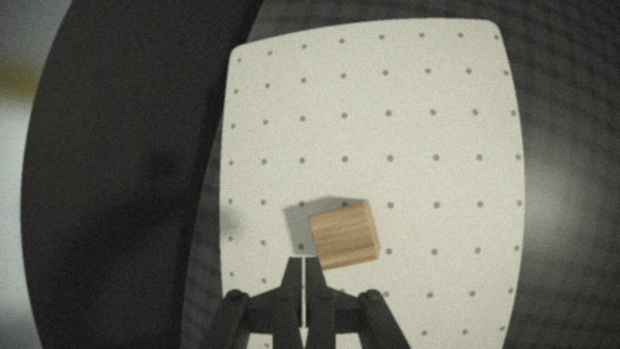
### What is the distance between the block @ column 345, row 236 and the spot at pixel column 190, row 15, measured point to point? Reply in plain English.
0.632 m or so.

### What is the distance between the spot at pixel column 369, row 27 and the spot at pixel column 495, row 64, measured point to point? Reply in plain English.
0.152 m or so.

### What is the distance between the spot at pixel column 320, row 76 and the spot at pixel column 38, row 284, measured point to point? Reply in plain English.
0.661 m or so.

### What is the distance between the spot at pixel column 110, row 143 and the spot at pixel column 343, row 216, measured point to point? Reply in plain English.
0.510 m or so.

